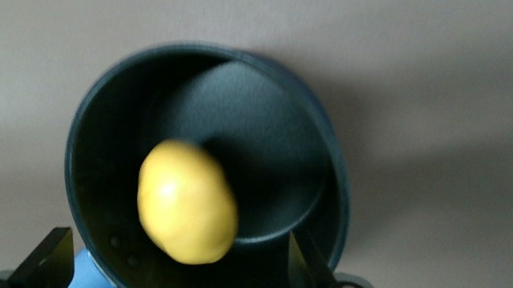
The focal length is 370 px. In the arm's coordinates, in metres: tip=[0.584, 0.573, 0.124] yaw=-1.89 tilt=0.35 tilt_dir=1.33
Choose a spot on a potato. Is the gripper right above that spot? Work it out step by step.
Potato: pixel (189, 202)
Going straight down, the gripper lands at: (250, 159)
Offset right in the image ~ -0.026 m
Offset up in the image ~ -0.013 m
Image right, in the arm's axes = (cos(yaw), sin(yaw)) = (cos(-1.89), sin(-1.89)) = (-0.314, -0.949)
Image up, in the arm's axes = (-sin(yaw), cos(yaw)) = (0.949, -0.314)
Move = offset right * image right + offset up * image up = -0.026 * (-0.314, -0.949) + (-0.013) * (0.949, -0.314) = (-0.004, 0.029) m
Target = tip + move = (0.584, 0.573) + (-0.004, 0.029) = (0.580, 0.602) m
Length of the move = sqrt((-0.004)**2 + 0.029**2) = 0.029 m
Lined up (within 0.02 m)? 0.029 >= 0.02, so no
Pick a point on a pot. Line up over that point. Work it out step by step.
Pot: pixel (81, 150)
Going straight down, the gripper lands at: (250, 159)
Offset right in the image ~ -0.104 m
Offset up in the image ~ 0.015 m
Image right, in the arm's axes = (cos(yaw), sin(yaw)) = (cos(-1.89), sin(-1.89)) = (-0.314, -0.949)
Image up, in the arm's axes = (-sin(yaw), cos(yaw)) = (0.949, -0.314)
Move = offset right * image right + offset up * image up = -0.104 * (-0.314, -0.949) + 0.015 * (0.949, -0.314) = (0.047, 0.094) m
Target = tip + move = (0.584, 0.573) + (0.047, 0.094) = (0.631, 0.667) m
Length of the move = sqrt(0.047**2 + 0.094**2) = 0.105 m
Lined up already (within 0.02 m)? 0.105 >= 0.02, so no
